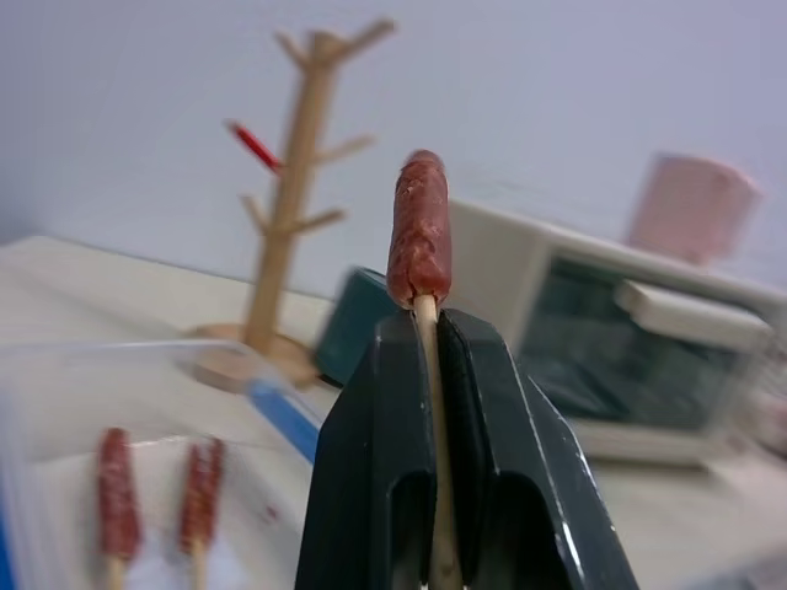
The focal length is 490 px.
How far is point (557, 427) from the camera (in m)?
0.066
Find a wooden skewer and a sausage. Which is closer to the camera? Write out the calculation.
Wooden skewer: at (444, 564), depth ~ 6.5 cm
Sausage: at (419, 255), depth ~ 10.6 cm
Depths: 6.5 < 10.6
Closer to the camera: wooden skewer
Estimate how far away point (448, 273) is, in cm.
10.6
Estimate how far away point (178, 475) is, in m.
0.281
